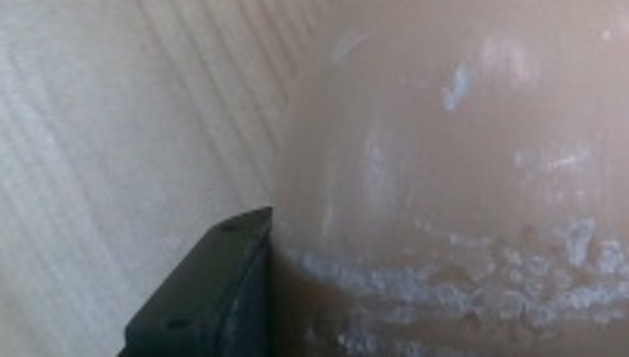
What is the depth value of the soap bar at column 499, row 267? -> Approx. 70 mm.
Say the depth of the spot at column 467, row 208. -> Approx. 70 mm.
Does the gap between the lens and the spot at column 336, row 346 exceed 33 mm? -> Yes.
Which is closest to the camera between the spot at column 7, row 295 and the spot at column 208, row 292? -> The spot at column 208, row 292.
